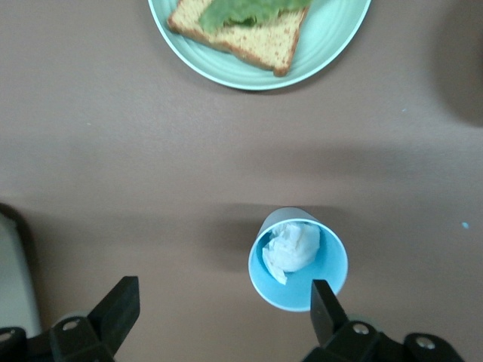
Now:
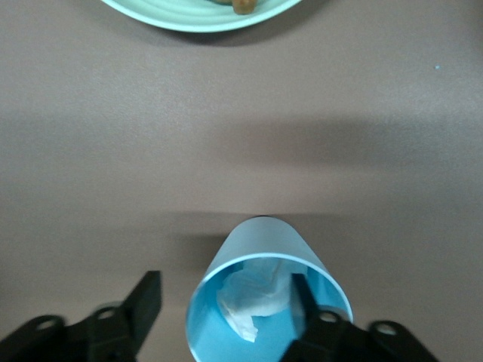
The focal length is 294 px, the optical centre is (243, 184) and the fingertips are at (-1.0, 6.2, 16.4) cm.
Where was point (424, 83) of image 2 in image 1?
[395, 120]
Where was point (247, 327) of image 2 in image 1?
[280, 275]
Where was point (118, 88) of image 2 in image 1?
[194, 120]
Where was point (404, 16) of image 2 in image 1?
[381, 78]
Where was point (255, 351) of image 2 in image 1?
[286, 289]
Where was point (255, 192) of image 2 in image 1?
[283, 191]
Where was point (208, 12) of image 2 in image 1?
[257, 75]
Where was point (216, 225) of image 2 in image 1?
[255, 212]
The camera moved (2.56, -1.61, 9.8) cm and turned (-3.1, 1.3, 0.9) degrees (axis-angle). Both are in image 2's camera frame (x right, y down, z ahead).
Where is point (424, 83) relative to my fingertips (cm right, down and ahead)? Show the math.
Match in image 1: (395, 120)
Lens distortion: small
Without the rotation = (395, 120) rotated by (3.1, -1.3, -0.9) degrees = (387, 102)
Parallax in x = 387 − 424 = -37 px
Pixels from centre = 387 − 243 = 144 px
Depth = (focal length × move right − pixels from centre × move ahead) / parallax = (294 × 2.56 − 144 × 9.8) / (-37) = (752.64 − 1411.2) / (-37) = -658.56 / (-37) = 17.8 cm
Right of the camera ≈ 11.1 cm
Down from the camera ≈ -6.2 cm
Offset = (right, down, depth) − fingertips = (11.1, -6.2, 17.8) − (-1.0, 6.2, 16.4) = (12.1, -12.4, 1.4) cm
Would the fingertips close on that exact spot? no
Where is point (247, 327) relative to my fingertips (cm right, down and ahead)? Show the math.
Match in image 1: (280, 275)
Lens distortion: small
Without the rotation = (280, 275) rotated by (3.1, -1.3, -0.9) degrees = (274, 257)
Parallax in y = 257 − 327 = -70 px
Pixels from centre = 257 − 184 = 73 px
Depth = (focal length × move down − pixels from centre × move ahead) / parallax = (294 × (-1.61) − 73 × 9.8) / (-70) = (-473.34 − 715.4) / (-70) = -1188.74 / (-70) = 17.0 cm
Right of the camera = (x − centre x) × depth / focal length = (247 − 243) × 17.0 / 294 = 0.2 cm
Down from the camera = (y − centre y) × depth / focal length = (327 − 184) × 17.0 / 294 = 8.3 cm
Offset = (right, down, depth) − fingertips = (0.2, 8.3, 17.0) − (-1.0, 6.2, 16.4) = (1.2, 2.1, 0.6) cm
Would the fingertips close on that exact spot? no
